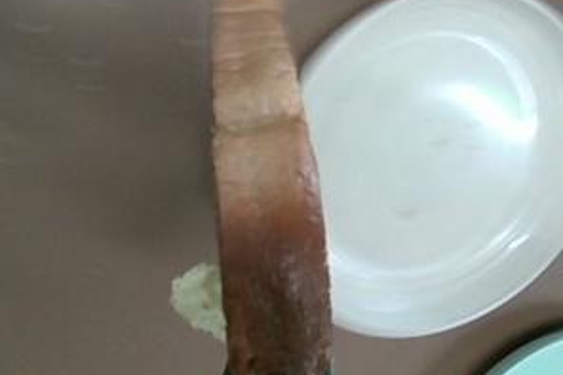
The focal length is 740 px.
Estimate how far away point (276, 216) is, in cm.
12.3
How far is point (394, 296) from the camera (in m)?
0.409
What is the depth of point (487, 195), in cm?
42.2
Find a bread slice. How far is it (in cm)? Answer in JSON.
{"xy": [267, 179], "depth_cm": 12.6}
